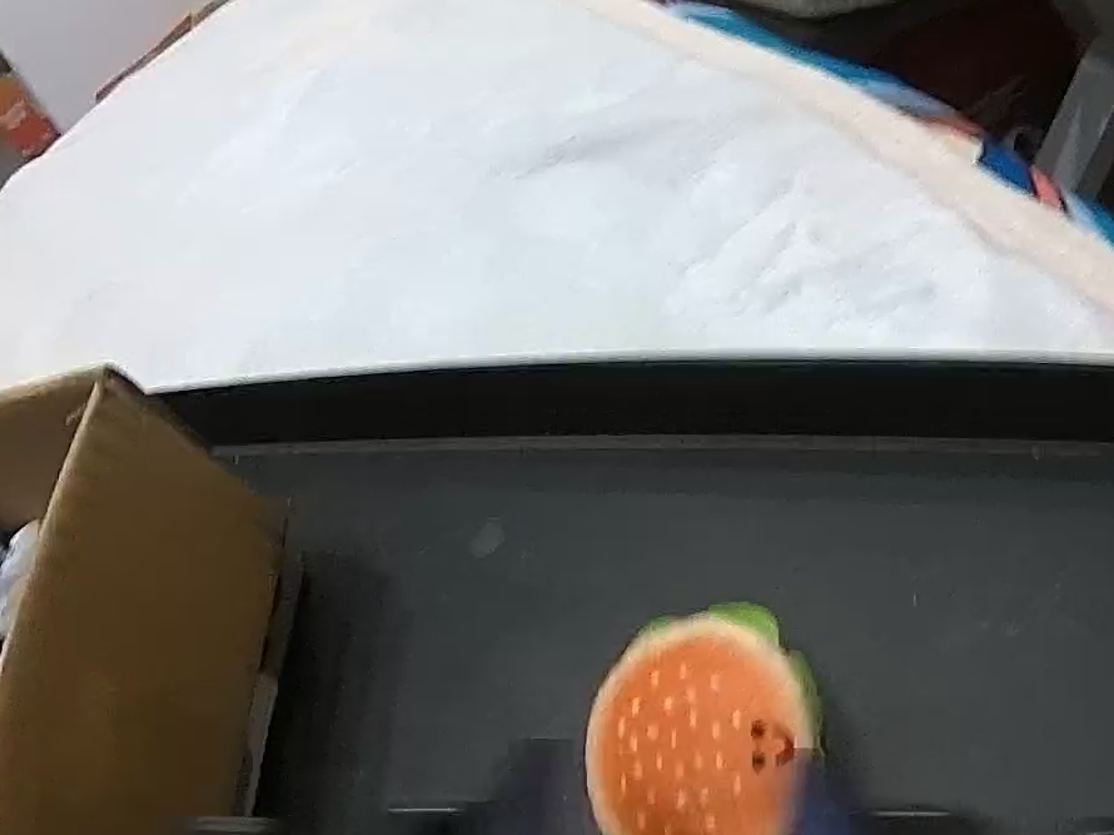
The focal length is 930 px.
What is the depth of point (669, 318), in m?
0.281
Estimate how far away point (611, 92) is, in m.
0.350
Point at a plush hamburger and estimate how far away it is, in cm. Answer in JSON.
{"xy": [700, 734], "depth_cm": 12.8}
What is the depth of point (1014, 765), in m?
0.193
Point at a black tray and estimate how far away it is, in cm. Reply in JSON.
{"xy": [999, 558], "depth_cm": 21.6}
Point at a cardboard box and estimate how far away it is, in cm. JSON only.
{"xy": [130, 661], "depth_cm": 18.5}
